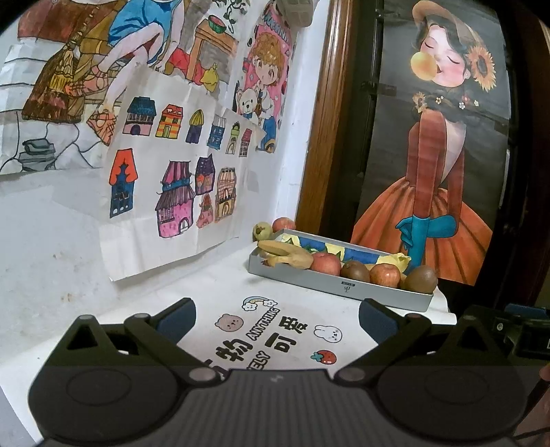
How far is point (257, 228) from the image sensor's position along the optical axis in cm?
66.2

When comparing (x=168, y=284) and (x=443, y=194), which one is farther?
(x=443, y=194)

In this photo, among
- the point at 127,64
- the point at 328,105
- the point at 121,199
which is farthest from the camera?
the point at 328,105

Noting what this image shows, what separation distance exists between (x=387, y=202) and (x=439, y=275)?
0.38 meters

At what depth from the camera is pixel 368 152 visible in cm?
87.0

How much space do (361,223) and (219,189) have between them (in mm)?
644

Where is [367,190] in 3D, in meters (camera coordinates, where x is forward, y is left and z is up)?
(0.905, -0.337, 0.183)

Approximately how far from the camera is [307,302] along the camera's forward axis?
404 mm

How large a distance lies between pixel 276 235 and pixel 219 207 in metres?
0.22

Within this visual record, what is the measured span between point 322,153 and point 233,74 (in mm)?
394

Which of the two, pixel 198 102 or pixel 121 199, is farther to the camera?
pixel 198 102

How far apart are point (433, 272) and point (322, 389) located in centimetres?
45.8

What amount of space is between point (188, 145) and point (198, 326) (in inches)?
10.02

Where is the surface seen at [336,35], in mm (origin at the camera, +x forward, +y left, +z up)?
(603, -188, 651)

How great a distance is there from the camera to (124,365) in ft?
0.18

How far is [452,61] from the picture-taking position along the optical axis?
661 millimetres

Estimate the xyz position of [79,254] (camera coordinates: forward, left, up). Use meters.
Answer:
(0.218, 0.219, -0.017)

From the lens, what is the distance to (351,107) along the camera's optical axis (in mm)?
847

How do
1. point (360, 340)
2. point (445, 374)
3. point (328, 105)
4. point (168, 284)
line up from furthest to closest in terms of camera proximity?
point (328, 105) → point (168, 284) → point (360, 340) → point (445, 374)

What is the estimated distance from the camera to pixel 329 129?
695 millimetres

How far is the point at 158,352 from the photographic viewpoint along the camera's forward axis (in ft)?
0.22

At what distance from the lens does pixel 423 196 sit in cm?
84.2

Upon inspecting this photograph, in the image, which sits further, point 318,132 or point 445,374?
point 318,132
